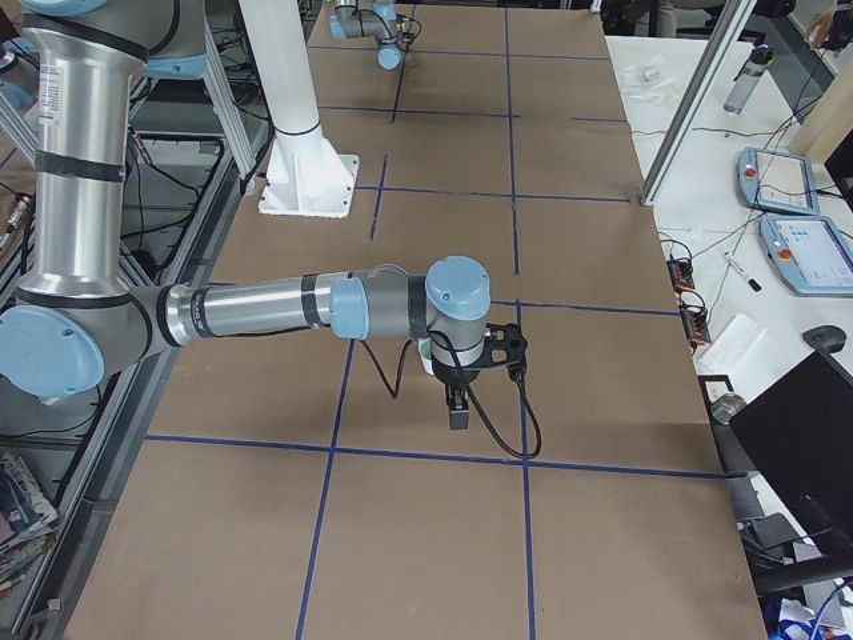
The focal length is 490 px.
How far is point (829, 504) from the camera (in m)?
0.821
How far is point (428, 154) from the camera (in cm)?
157.7
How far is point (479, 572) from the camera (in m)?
0.894
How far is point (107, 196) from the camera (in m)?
0.580
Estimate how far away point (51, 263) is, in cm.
56.8
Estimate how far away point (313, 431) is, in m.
1.044
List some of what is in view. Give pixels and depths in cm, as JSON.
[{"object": "black computer mouse", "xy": [827, 336], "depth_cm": 127.2}, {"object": "aluminium frame post", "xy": [729, 24], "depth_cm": 102.2}, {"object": "grey water bottle", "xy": [743, 88], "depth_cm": 180.2}, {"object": "clear plastic bag", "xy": [649, 83], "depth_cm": 194.8}, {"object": "black computer monitor", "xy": [803, 427], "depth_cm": 81.5}, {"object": "stack of books", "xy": [28, 519], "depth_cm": 151.9}]
